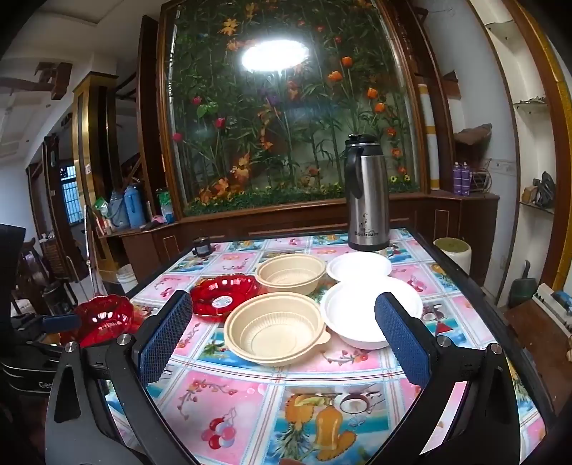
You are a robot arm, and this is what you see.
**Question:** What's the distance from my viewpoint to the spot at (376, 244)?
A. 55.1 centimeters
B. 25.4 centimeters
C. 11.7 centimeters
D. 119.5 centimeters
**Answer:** A.

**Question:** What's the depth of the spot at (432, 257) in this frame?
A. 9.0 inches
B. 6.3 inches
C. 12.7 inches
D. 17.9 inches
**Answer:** D.

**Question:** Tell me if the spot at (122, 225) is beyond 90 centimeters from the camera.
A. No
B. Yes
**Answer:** B.

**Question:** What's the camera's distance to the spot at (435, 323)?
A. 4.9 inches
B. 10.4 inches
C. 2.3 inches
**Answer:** B.

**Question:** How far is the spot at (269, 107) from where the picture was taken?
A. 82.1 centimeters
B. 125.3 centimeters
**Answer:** B.

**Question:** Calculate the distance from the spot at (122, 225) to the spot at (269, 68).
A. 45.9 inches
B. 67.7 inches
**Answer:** B.

